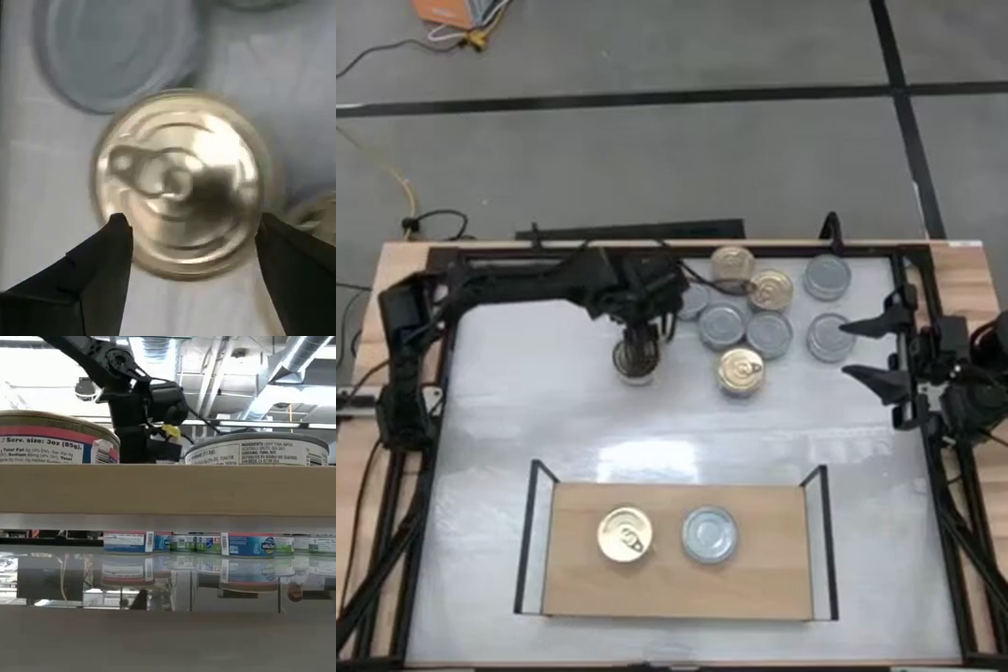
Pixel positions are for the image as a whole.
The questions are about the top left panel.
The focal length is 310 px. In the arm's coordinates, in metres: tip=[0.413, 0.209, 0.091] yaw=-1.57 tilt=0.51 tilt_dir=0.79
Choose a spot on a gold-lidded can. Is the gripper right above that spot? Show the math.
Gold-lidded can: pixel (181, 184)
Spot straight below the gripper: (207, 224)
Gap right in the image: about -0.010 m
Gap up in the image: about 0.016 m
Image right, in the arm's axes = (cos(yaw), sin(yaw)) = (cos(-1.57), sin(-1.57)) = (0.001, -1.000)
Image up, in the arm's axes = (-sin(yaw), cos(yaw)) = (1.000, 0.001)
Move = gap right * image right + gap up * image up = -0.010 * (0.001, -1.000) + 0.016 * (1.000, 0.001) = (0.016, 0.010) m
Goal = tip + move = (0.413, 0.209) + (0.016, 0.010) = (0.429, 0.219) m
Length of the move = sqrt(0.016^2 + 0.010^2) = 0.019 m
Lined up (within 0.02 m)? 0.019 < 0.02, so yes
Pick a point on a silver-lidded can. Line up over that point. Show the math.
Silver-lidded can: pixel (113, 48)
Spot straight below the gripper: (207, 224)
Gap right in the image: about -0.049 m
Gap up in the image: about 0.083 m
Image right, in the arm's axes = (cos(yaw), sin(yaw)) = (cos(-1.57), sin(-1.57)) = (0.001, -1.000)
Image up, in the arm's axes = (-sin(yaw), cos(yaw)) = (1.000, 0.001)
Move = gap right * image right + gap up * image up = -0.049 * (0.001, -1.000) + 0.083 * (1.000, 0.001) = (0.083, 0.049) m
Goal = tip + move = (0.413, 0.209) + (0.083, 0.049) = (0.496, 0.258) m
Length of the move = sqrt(0.083^2 + 0.049^2) = 0.096 m
Already lined up (within 0.02 m)? 0.096 >= 0.02, so no
